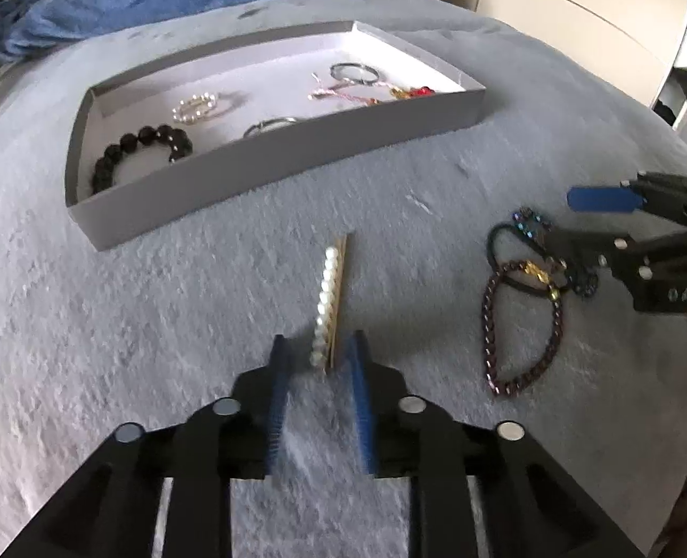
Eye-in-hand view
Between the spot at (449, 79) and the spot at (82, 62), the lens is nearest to the spot at (449, 79).
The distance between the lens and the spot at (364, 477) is 10.3 centimetres.
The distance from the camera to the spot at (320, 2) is 51.5 centimetres.
